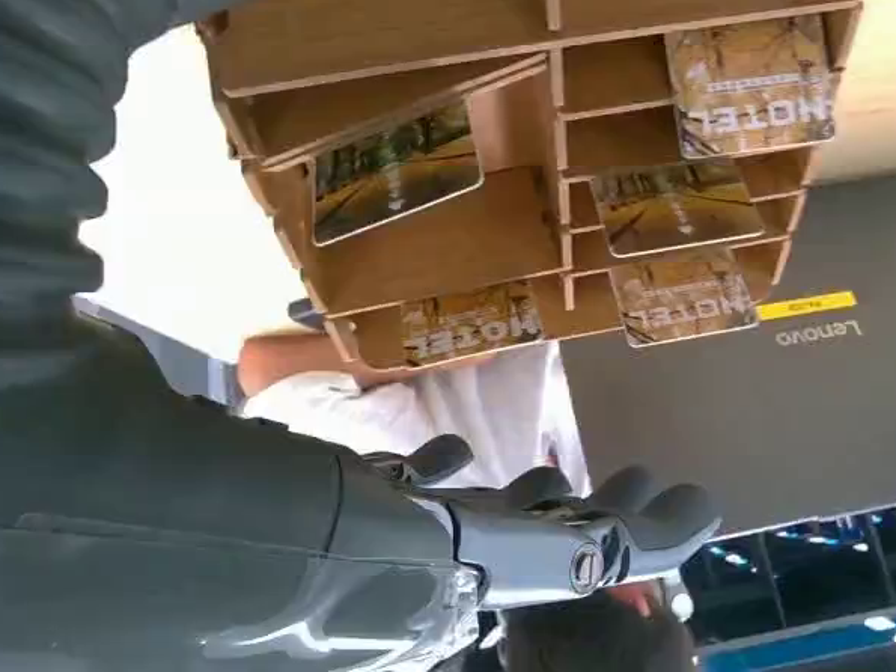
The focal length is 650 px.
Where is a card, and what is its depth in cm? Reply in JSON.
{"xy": [405, 168], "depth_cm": 20.0}
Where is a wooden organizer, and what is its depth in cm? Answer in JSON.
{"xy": [524, 35], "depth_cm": 19.4}
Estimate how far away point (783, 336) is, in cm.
44.2
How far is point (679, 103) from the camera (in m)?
0.216
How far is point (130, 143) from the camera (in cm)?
34.1
